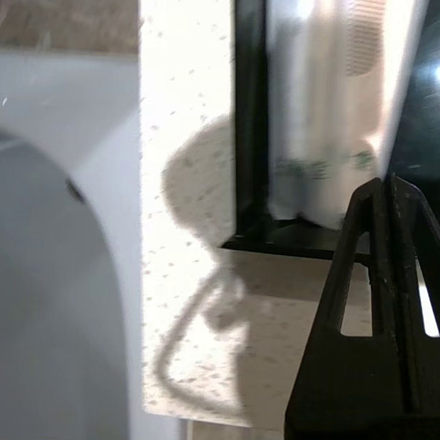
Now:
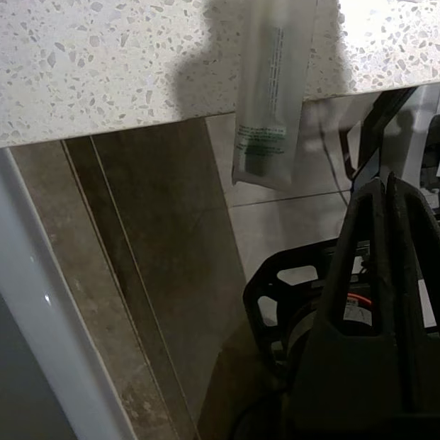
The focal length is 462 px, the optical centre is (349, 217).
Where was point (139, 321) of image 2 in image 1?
out of view
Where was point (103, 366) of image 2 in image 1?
out of view
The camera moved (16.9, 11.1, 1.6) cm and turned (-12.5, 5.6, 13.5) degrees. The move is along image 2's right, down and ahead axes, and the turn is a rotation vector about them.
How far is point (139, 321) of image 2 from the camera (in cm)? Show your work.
Match in image 1: out of view, so can't triangulate
Estimated depth ≈ 61.6 cm
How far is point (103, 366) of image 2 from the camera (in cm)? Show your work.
Match in image 1: out of view, so can't triangulate
Estimated depth ≈ 61.3 cm
